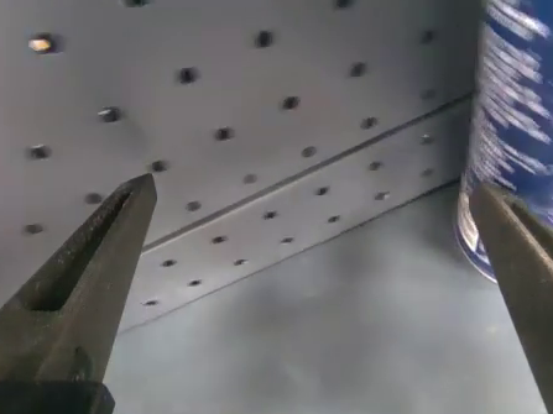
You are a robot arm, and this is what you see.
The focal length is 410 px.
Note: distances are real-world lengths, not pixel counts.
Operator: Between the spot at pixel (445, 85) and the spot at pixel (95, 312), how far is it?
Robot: The distance is about 145 millimeters.
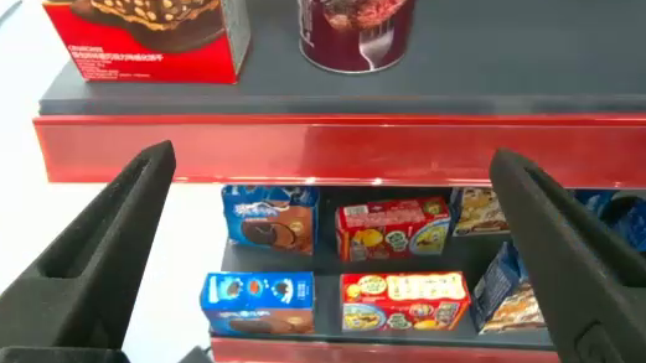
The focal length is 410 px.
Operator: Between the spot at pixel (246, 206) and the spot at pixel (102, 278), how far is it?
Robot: The distance is about 509 millimeters.
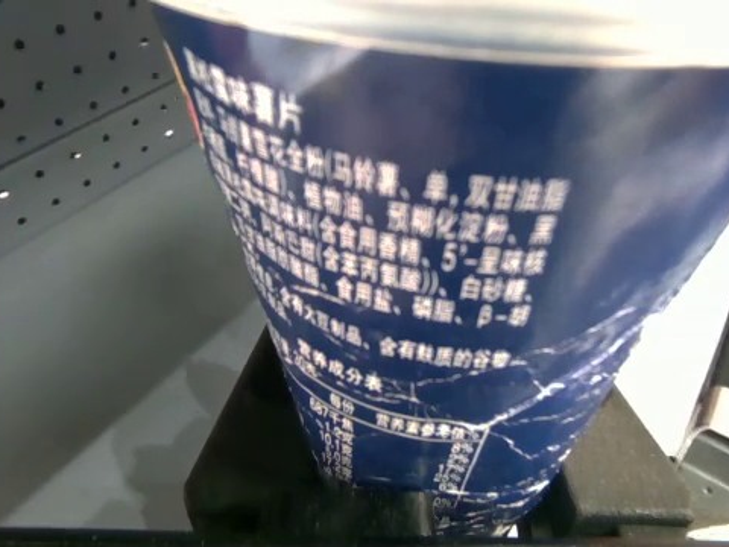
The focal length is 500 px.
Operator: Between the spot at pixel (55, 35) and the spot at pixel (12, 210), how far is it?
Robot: The distance is about 112 millimeters.
